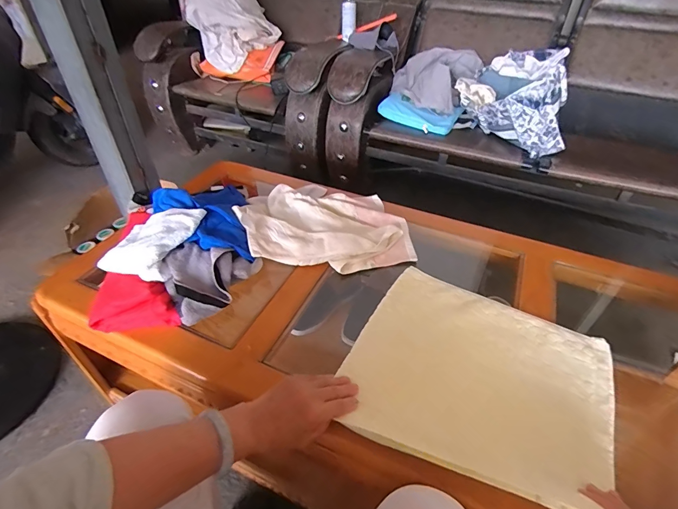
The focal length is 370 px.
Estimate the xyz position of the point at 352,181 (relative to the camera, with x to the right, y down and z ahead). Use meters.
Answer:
(0.054, -0.298, 1.501)

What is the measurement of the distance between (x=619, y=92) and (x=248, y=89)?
141.7 centimetres

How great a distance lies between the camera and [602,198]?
3.793 feet

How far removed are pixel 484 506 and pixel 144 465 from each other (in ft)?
1.19

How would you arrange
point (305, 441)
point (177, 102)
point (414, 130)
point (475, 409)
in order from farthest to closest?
point (177, 102)
point (414, 130)
point (475, 409)
point (305, 441)

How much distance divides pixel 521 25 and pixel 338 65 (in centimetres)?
78.2

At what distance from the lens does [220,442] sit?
39.3 centimetres

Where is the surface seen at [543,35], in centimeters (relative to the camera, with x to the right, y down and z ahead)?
(78.5, -83.9, 141.5)

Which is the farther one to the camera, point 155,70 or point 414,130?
point 155,70

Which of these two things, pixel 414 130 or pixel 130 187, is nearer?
pixel 130 187

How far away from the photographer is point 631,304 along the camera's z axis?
3.654ft

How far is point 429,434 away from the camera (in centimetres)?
49.0

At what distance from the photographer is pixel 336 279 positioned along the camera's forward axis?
1.02 meters

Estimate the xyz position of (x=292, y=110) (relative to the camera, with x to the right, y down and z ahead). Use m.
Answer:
(-0.170, -0.523, 1.338)

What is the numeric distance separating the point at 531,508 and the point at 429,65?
1.46 metres

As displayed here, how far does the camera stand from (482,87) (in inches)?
45.97

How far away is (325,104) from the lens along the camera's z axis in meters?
1.29

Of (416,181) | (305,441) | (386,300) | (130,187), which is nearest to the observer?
(305,441)

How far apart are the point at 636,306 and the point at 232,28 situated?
180.4 cm

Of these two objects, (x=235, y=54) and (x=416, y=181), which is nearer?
(x=416, y=181)

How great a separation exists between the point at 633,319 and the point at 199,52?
1.91 meters

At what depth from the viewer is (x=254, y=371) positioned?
0.56 m

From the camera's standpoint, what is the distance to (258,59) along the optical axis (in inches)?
64.62
